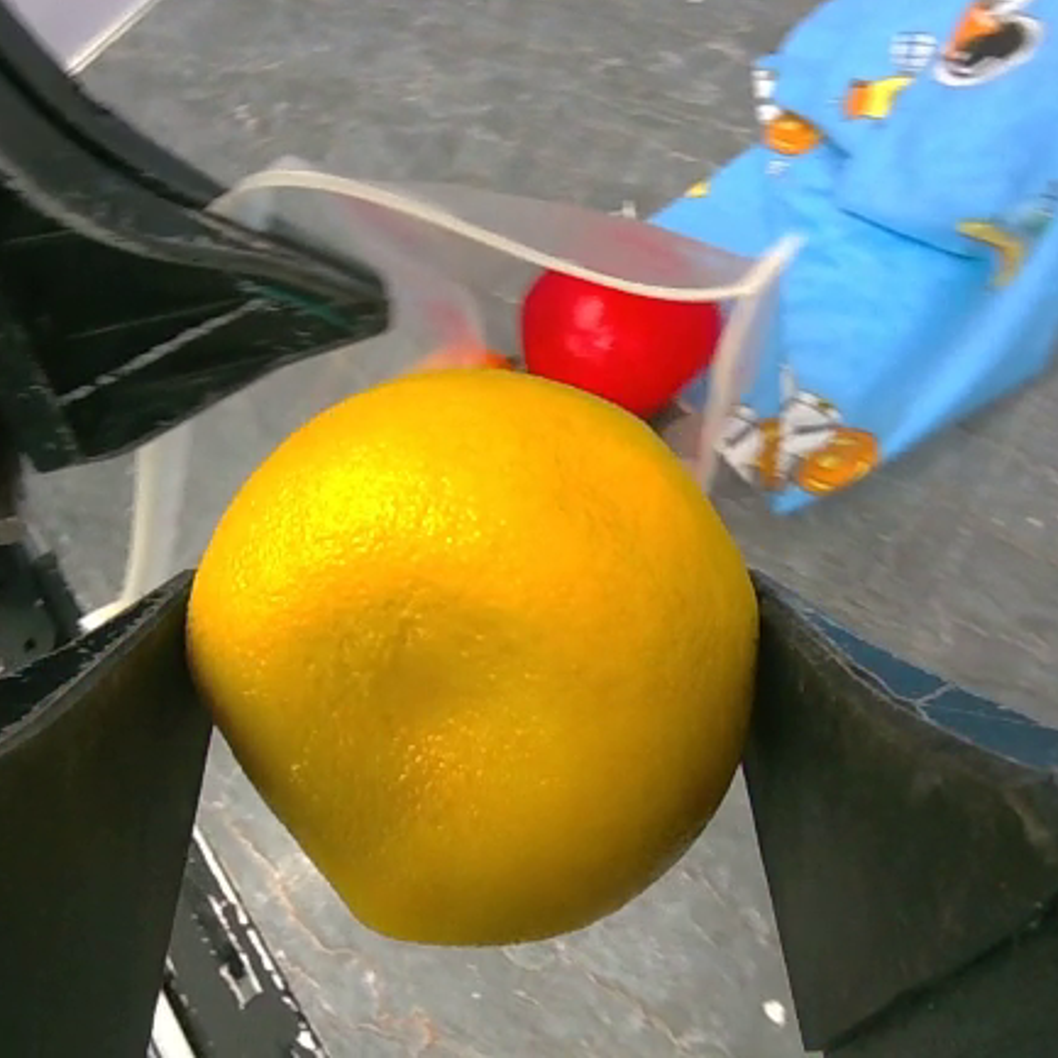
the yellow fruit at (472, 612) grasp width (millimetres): 63
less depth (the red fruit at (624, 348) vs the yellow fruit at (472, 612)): yellow fruit
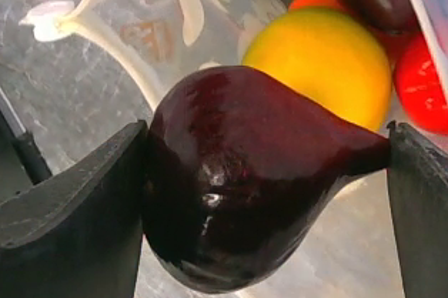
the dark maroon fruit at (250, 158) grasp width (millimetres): 48
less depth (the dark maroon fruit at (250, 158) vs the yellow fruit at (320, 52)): dark maroon fruit
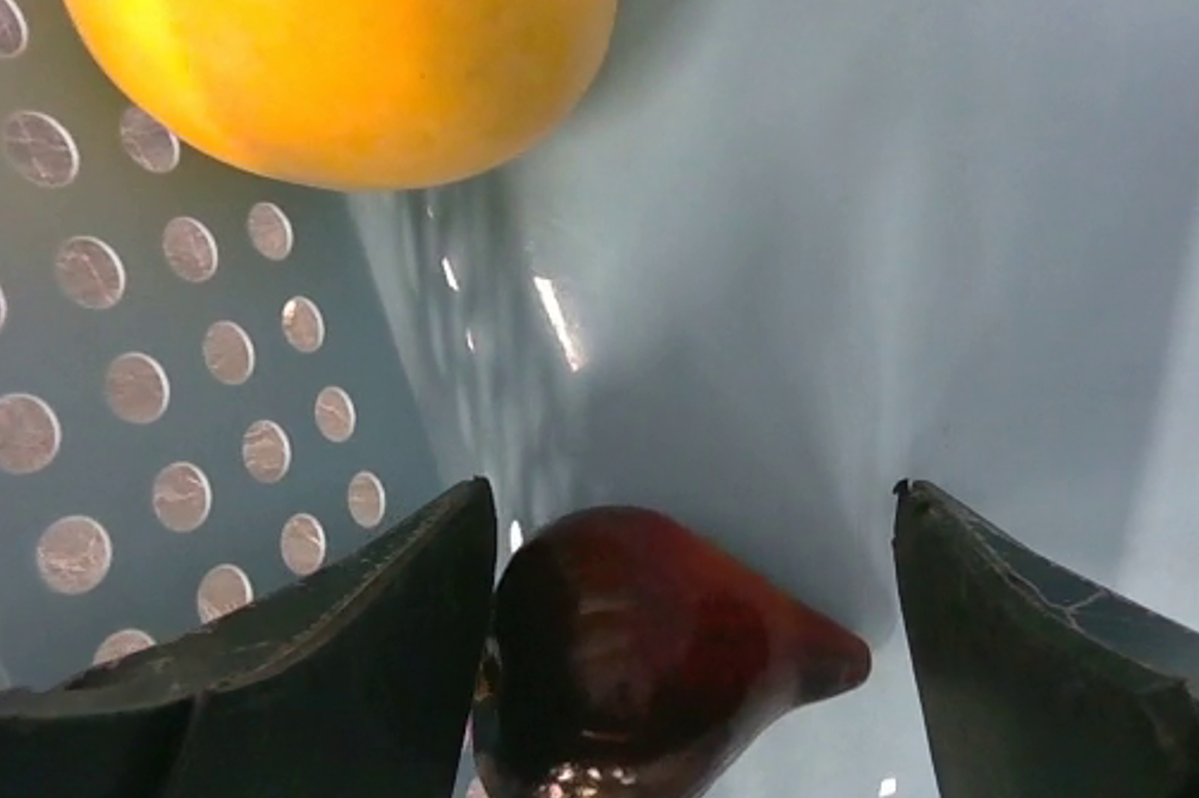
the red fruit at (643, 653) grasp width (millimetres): 48
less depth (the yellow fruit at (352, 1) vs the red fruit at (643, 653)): yellow fruit
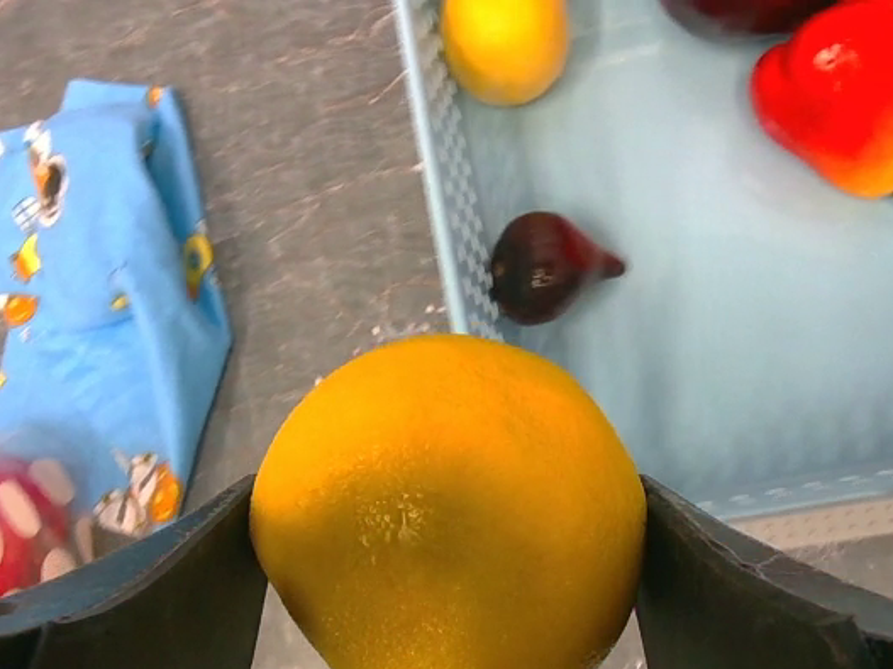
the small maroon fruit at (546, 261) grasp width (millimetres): 51
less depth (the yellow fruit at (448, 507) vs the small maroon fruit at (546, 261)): yellow fruit
